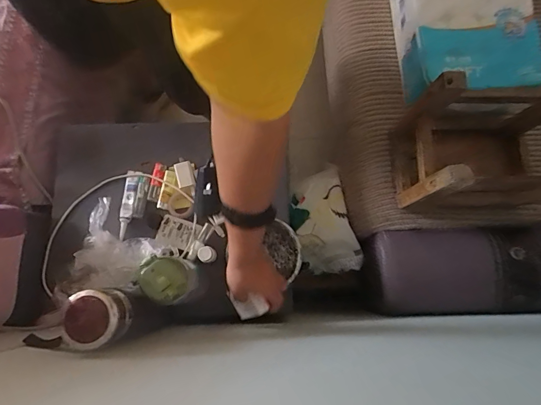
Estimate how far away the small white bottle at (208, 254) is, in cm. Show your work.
Endpoints: (197, 254), (217, 254)
Actual span ~ 3.8 cm
Span in pixels = 217 - 197 = 20 px
Focal length ~ 370 px
Depth = focal length * actual span / span in pixels = 370 * 3.8 / 20 = 70.3 cm
